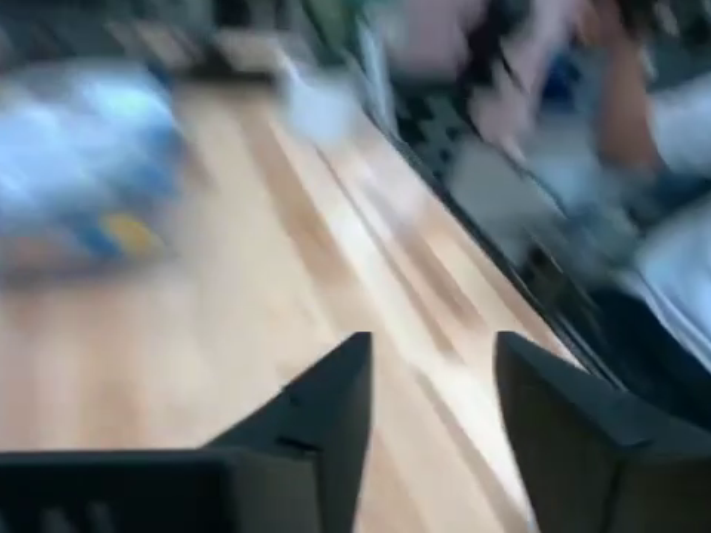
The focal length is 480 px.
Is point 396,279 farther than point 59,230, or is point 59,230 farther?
point 396,279

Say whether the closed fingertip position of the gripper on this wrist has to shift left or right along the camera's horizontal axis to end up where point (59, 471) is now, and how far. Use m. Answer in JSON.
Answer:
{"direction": "left", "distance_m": 0.040}

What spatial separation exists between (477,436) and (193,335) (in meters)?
0.22

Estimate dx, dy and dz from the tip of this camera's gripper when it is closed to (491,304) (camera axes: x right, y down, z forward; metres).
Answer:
(0.116, 0.017, 0.355)

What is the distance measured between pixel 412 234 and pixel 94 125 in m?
0.31

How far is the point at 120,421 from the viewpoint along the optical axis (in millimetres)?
300

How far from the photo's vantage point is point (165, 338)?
354mm

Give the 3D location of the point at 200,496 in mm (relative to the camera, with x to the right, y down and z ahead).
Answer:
(-11, 17, 36)

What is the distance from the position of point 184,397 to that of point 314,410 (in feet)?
0.92

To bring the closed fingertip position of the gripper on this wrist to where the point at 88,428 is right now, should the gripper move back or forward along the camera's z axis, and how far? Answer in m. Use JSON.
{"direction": "forward", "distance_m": 0.184}

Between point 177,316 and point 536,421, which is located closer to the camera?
point 536,421

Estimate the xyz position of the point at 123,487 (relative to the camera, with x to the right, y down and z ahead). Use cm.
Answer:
(-1.7, 1.6, 3.6)

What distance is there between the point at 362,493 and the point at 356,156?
427 mm

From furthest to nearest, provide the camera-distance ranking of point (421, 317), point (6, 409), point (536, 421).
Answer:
1. point (421, 317)
2. point (6, 409)
3. point (536, 421)

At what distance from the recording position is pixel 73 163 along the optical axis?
12.99 inches

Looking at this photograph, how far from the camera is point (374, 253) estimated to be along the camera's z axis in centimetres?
49.0

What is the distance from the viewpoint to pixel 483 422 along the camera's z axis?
352 millimetres

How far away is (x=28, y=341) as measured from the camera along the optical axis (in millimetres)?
330

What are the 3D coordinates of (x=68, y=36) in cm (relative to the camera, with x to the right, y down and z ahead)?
(-31.6, -25.5, 55.2)

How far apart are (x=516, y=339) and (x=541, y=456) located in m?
0.03

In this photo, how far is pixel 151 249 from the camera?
37.8 centimetres

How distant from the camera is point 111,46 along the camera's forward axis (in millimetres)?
569

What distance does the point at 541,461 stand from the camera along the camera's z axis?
80 millimetres

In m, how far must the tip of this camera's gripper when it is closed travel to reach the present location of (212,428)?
0.24

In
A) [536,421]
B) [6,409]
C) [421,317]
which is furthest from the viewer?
[421,317]

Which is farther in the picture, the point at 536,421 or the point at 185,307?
the point at 185,307
